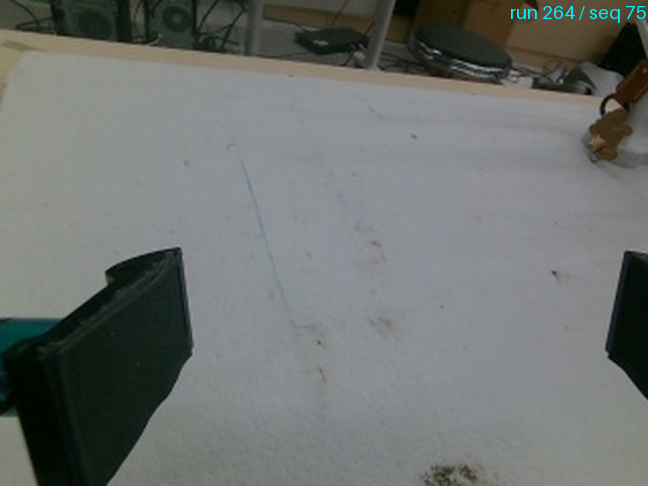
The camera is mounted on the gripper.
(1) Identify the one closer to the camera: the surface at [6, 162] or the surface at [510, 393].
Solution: surface at [510, 393]
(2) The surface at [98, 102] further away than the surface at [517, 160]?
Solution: nope
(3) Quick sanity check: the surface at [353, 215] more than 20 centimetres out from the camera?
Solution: yep
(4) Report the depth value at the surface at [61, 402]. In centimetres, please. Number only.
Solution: 5.6
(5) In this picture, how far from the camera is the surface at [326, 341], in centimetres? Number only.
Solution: 19.4
